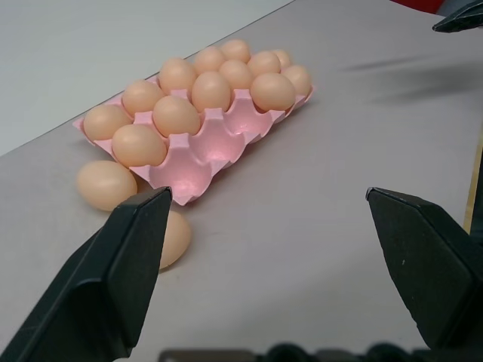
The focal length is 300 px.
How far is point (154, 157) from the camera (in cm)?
24.7
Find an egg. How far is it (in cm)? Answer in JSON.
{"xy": [106, 184], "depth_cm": 22.6}
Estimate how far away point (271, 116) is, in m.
0.292
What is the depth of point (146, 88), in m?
0.282
